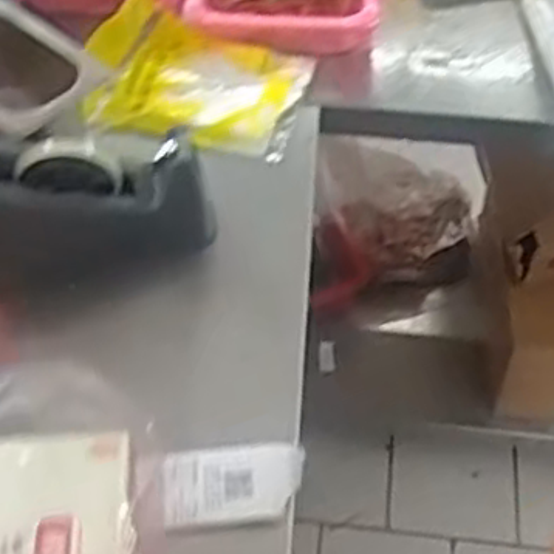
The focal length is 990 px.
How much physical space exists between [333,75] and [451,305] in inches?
26.80

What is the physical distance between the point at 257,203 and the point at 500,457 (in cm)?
86.0

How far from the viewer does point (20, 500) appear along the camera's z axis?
573 millimetres

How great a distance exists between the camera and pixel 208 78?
0.946m

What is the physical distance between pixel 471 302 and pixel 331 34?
2.321ft

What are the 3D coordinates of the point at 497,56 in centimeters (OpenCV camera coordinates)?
(23.1, -23.0, 102.1)

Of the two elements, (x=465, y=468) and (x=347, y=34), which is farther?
(x=465, y=468)

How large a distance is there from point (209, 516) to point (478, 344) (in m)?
0.964

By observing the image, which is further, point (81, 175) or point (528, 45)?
point (528, 45)

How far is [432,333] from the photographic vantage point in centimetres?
156.3

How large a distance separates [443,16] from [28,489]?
0.684 m

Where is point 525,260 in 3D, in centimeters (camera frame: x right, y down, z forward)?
(32.4, -2.2, 130.0)

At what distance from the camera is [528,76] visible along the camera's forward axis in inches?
40.51

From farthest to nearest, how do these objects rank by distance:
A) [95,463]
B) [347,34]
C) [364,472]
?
[364,472] → [347,34] → [95,463]

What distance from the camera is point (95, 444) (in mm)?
599

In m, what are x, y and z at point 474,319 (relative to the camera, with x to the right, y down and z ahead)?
(0.311, 0.066, 1.581)

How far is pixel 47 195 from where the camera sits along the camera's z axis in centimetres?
77.0

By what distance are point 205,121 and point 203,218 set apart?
14.2cm

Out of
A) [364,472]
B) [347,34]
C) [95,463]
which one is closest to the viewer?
[95,463]

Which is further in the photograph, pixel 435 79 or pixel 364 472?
pixel 364 472

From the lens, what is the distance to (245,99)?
936 mm

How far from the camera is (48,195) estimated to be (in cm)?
77.0

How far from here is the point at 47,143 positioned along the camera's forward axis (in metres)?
0.759
